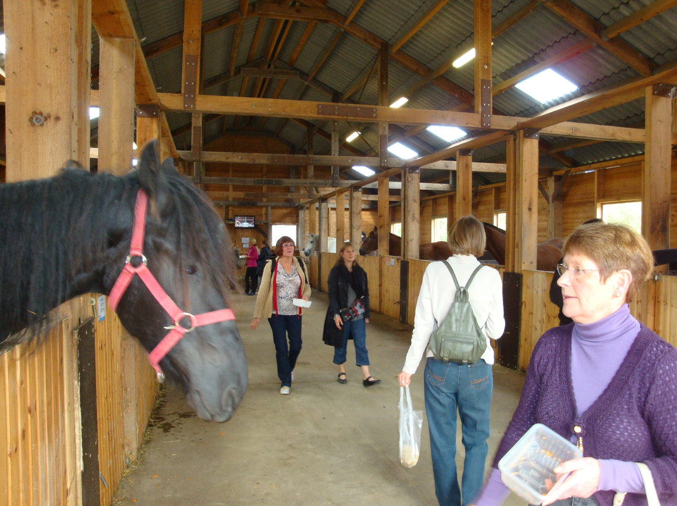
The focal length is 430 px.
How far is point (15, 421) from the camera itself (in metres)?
1.13

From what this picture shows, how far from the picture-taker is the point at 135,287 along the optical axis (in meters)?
1.10

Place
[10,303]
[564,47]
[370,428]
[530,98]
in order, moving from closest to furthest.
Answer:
[10,303]
[370,428]
[564,47]
[530,98]

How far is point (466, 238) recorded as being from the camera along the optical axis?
2.33m

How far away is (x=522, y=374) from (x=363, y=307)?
1.93 m

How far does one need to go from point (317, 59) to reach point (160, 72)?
4.04 metres

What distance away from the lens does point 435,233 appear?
678 inches

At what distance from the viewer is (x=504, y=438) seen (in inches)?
52.1

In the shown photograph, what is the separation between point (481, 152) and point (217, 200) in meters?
10.1

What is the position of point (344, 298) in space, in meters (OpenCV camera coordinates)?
(0.06, 0.47, 4.46)

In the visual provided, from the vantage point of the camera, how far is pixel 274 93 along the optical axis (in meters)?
14.4

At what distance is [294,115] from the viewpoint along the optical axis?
4.56 m

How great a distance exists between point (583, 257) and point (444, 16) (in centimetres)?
775

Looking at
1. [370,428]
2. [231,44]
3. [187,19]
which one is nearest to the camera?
[370,428]

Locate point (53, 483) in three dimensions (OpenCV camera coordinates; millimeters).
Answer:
(-884, 714, 1347)

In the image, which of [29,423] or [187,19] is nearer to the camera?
[29,423]

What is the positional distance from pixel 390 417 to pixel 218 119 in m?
14.8

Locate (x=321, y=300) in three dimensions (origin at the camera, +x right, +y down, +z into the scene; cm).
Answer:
(-45, 125, 1146)

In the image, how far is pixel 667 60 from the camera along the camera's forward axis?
6.22 metres

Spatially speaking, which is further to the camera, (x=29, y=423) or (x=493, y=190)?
(x=493, y=190)

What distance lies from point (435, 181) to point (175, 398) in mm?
13488

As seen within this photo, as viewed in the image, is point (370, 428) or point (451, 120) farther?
point (451, 120)

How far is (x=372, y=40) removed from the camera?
928 cm
